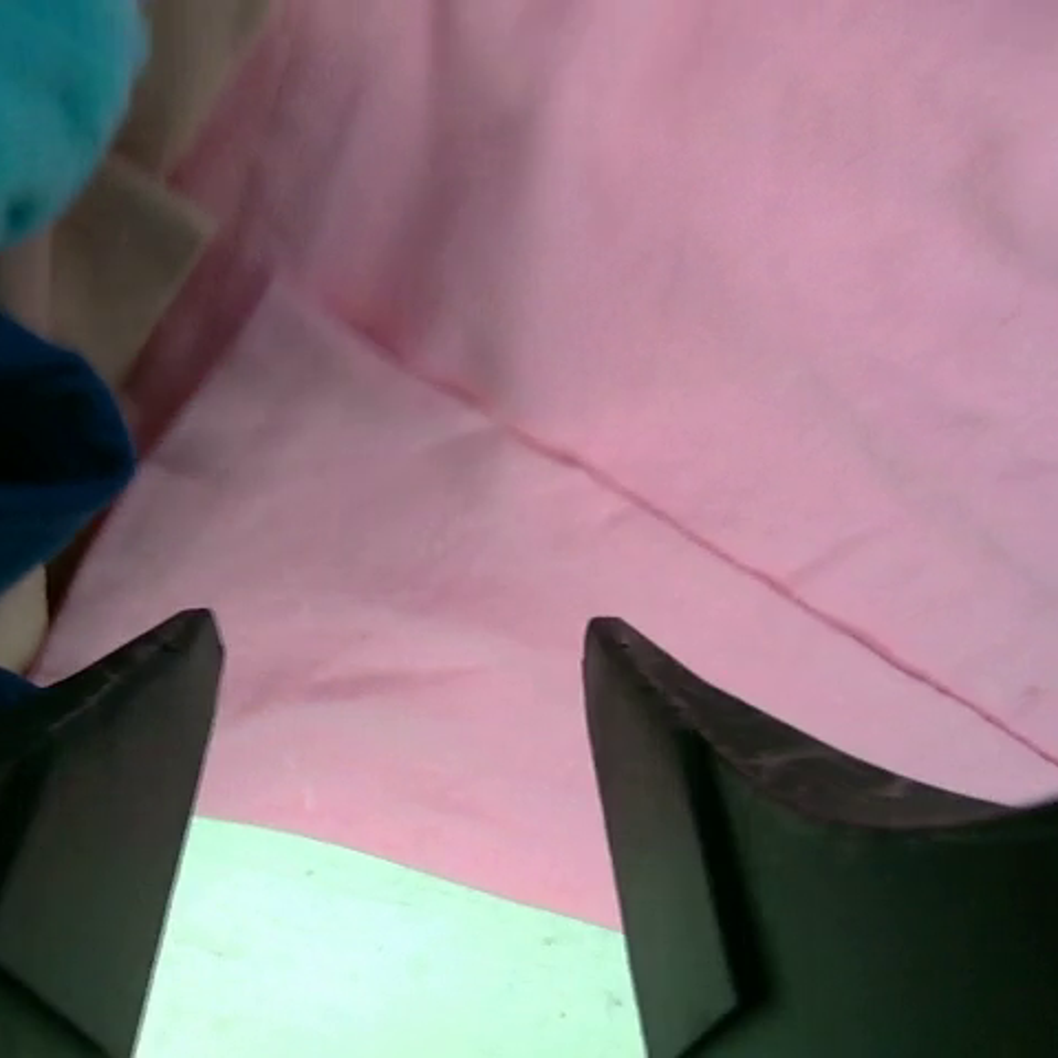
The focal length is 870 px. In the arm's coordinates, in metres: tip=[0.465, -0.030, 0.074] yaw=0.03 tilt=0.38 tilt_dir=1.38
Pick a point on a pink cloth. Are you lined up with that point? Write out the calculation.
Pink cloth: at (713, 320)
Where the gripper would land: (386, 490)
Offset right in the image ≈ 0.069 m
Offset up in the image ≈ 0.038 m
Image right, in the arm's axes = (cos(yaw), sin(yaw)) = (cos(0.03), sin(0.03)) = (1.000, 0.030)
Image up, in the arm's axes = (-sin(yaw), cos(yaw)) = (-0.030, 1.000)
Move = offset right * image right + offset up * image up = 0.069 * (1.000, 0.030) + 0.038 * (-0.030, 1.000) = (0.068, 0.040) m
Target = tip + move = (0.465, -0.030) + (0.068, 0.040) = (0.533, 0.010) m
Distance to move = sqrt(0.068^2 + 0.040^2) = 0.079 m
Lined up (within 0.02 m)? 0.079 >= 0.02, so no
